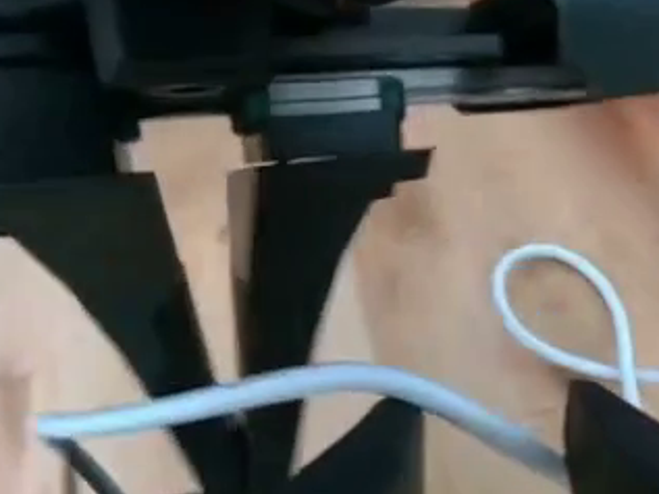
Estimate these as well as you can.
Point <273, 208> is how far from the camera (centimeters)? 10.9 centimeters
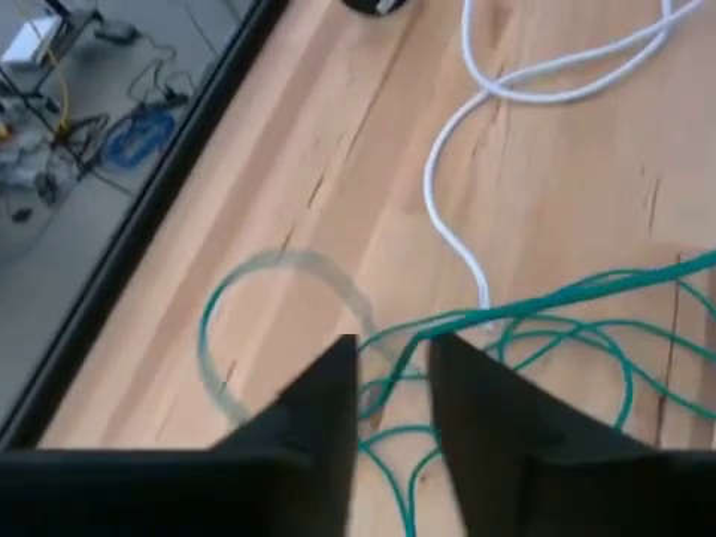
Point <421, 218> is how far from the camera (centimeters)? 28.4 centimeters
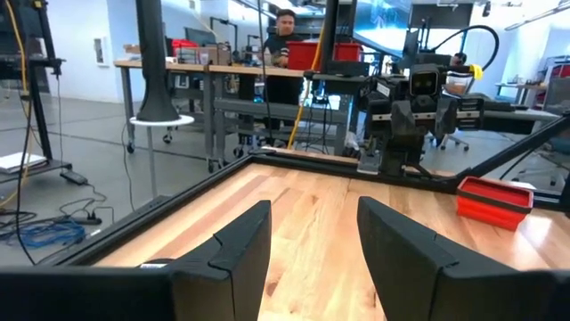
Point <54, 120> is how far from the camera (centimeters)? 410.0 centimeters
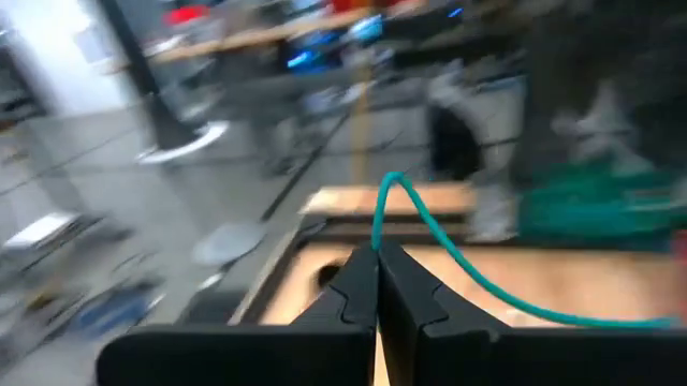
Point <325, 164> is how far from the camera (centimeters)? 262.7 centimeters
